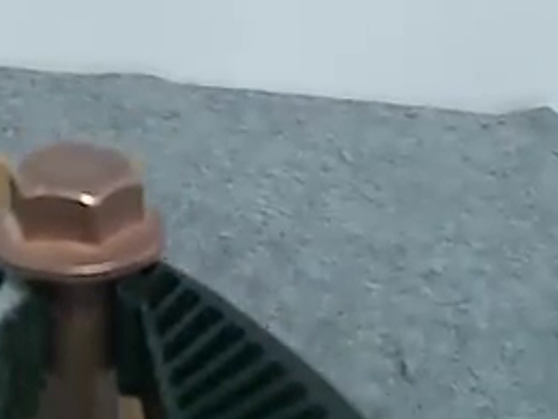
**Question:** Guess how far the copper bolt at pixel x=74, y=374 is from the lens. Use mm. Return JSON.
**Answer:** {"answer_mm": 119}

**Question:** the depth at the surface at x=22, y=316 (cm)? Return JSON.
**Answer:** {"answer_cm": 10.8}

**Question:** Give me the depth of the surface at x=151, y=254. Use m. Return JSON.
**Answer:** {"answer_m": 0.115}

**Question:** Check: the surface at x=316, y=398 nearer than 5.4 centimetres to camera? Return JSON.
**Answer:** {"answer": false}

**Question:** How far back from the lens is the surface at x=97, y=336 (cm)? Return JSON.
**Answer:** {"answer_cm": 11.7}

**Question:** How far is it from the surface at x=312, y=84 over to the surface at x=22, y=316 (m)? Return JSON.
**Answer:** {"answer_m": 0.525}

